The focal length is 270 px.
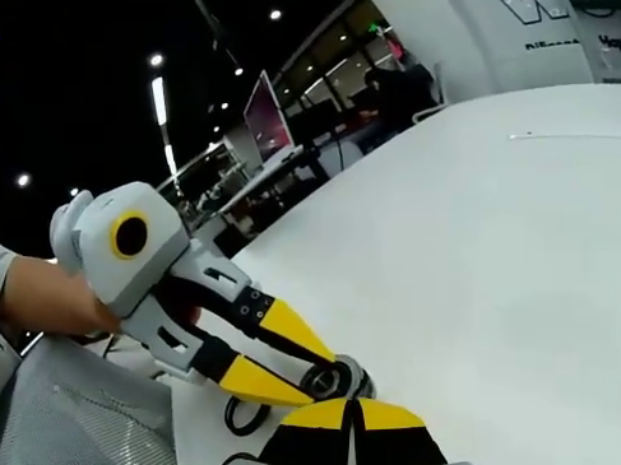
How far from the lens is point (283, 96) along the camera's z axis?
436.8 cm

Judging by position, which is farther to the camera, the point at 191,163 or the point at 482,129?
the point at 191,163

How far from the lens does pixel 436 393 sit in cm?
10.4

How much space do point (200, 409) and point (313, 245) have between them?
0.248m

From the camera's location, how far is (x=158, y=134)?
3.408m

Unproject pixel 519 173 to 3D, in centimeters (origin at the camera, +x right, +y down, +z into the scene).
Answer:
(22.2, -7.3, 22.3)

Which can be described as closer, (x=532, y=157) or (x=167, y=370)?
(x=167, y=370)

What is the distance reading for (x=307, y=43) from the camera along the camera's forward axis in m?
3.262

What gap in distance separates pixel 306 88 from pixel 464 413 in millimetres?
4568

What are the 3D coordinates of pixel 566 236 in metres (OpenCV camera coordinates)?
(0.175, -0.004, 0.123)

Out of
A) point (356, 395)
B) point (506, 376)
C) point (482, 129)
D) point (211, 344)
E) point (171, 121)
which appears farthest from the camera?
point (171, 121)

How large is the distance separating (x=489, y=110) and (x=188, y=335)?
788 mm

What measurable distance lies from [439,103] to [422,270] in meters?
2.114

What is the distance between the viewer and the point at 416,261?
0.207m

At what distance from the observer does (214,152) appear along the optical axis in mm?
4856

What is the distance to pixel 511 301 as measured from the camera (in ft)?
0.390

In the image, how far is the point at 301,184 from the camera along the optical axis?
2.543 meters

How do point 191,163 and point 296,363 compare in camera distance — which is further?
point 191,163

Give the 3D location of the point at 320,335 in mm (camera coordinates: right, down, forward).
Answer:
(7, 79, 197)

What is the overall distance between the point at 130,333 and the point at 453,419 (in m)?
0.193

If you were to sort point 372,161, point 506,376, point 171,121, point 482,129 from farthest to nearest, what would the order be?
point 171,121
point 372,161
point 482,129
point 506,376

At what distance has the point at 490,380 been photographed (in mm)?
91

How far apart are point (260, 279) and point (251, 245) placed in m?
0.218
